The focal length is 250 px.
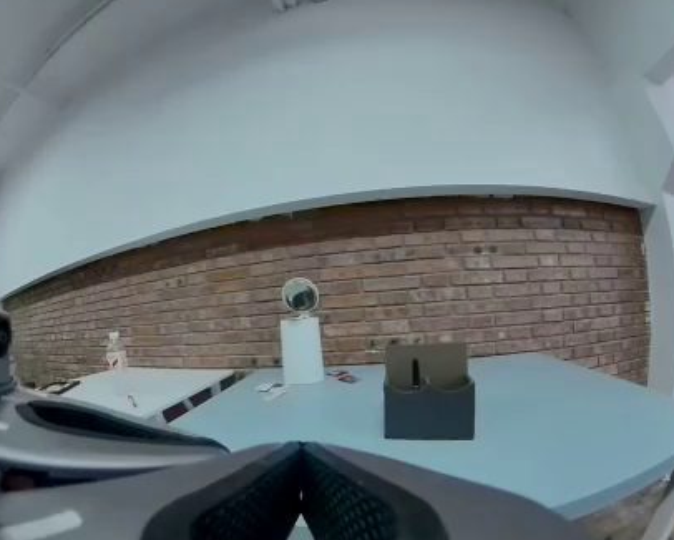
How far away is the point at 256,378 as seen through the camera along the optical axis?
800 mm

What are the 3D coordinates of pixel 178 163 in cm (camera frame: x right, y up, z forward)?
(-69.6, 51.6, 100.4)

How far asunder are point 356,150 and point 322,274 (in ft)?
1.619

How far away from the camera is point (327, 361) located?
957 mm

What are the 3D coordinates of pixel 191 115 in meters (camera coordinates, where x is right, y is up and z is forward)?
(-0.654, 0.772, 1.030)

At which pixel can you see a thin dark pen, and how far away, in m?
(415, 374), 0.392 m

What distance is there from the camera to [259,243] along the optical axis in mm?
1054

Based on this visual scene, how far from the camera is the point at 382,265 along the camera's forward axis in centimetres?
100.2

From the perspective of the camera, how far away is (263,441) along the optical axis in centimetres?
37.2

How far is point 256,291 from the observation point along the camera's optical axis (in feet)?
3.362

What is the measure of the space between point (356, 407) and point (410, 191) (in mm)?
772

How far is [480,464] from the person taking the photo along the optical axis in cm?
27.2

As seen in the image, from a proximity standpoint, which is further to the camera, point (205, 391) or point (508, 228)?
point (508, 228)

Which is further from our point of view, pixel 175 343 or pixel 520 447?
pixel 175 343

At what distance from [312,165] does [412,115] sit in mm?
444

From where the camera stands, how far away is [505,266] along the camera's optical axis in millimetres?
963

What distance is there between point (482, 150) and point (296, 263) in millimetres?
860

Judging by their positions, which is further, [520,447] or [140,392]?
[140,392]
